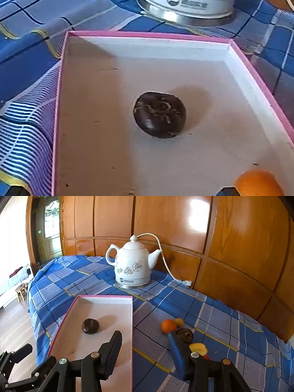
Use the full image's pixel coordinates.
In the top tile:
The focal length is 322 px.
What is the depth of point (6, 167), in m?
0.222
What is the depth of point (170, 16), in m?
0.433
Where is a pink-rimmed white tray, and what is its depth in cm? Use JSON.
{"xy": [67, 138], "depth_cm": 24.7}
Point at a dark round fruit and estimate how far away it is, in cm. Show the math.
Pixel: (159, 114)
Endpoints: (133, 111), (185, 119)
Span in the image = sqrt((185 - 133)^2 + (119 - 111)^2) = 53 px
Actual span ≈ 4.3 cm
Depth = focal length * actual span / span in the image = 322 * 4.3 / 53 = 26.1 cm
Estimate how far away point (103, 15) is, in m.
0.423
